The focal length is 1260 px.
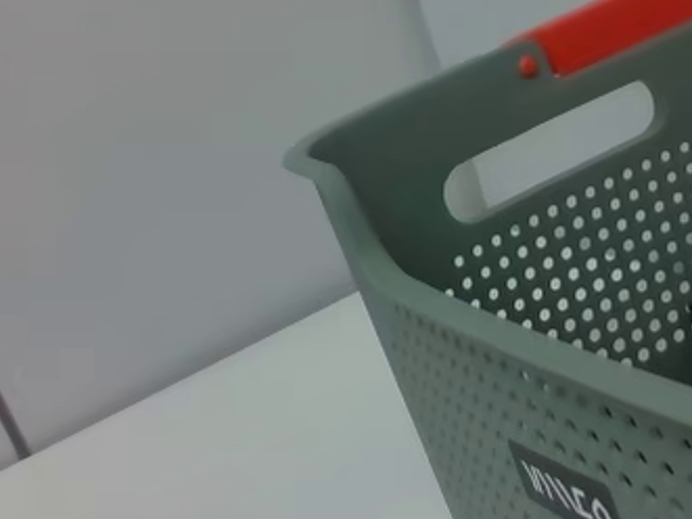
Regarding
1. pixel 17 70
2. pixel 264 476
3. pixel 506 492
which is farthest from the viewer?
pixel 17 70

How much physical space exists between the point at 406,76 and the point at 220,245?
0.597 feet

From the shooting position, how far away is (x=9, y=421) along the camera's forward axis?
0.868 meters

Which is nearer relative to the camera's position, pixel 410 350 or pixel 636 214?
pixel 410 350

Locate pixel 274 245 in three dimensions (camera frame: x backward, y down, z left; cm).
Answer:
(-91.0, -1.0, 5.1)

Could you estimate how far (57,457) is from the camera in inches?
33.08

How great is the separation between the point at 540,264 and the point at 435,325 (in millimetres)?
157

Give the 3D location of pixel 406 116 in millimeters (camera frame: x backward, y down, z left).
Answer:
(-515, -59, -25)

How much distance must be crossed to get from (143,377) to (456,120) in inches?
17.13

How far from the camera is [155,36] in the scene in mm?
847

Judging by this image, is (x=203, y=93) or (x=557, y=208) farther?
(x=203, y=93)

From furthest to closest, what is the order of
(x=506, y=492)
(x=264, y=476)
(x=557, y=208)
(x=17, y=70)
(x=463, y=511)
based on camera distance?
1. (x=17, y=70)
2. (x=264, y=476)
3. (x=557, y=208)
4. (x=463, y=511)
5. (x=506, y=492)

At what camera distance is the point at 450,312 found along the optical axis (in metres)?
0.379

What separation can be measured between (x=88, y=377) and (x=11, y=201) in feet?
0.432

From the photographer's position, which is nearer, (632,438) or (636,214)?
(632,438)

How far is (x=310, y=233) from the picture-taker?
918mm

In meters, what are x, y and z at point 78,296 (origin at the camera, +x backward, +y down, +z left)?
(-0.866, 0.024, 0.178)

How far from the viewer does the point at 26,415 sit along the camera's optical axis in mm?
872

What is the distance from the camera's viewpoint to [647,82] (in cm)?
55.5

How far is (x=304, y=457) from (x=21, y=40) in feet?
1.067

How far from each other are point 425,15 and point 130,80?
0.213 m

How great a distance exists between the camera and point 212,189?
884 millimetres

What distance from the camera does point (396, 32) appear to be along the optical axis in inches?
35.78
